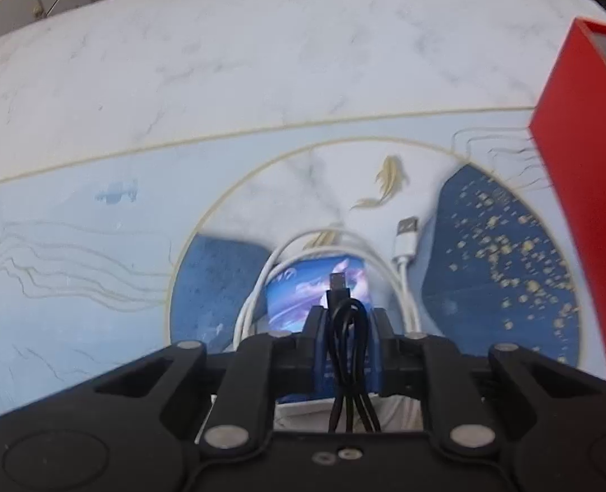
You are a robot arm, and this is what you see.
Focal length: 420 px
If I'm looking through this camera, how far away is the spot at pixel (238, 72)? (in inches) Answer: 12.8 in
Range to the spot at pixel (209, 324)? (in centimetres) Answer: 21.9 cm
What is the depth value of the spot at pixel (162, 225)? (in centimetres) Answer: 25.3 cm
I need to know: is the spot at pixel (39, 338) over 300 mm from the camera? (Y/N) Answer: N
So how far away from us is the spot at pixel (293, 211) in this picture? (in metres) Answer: 0.252 m
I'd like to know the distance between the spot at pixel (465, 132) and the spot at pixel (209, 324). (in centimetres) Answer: 21.8 cm
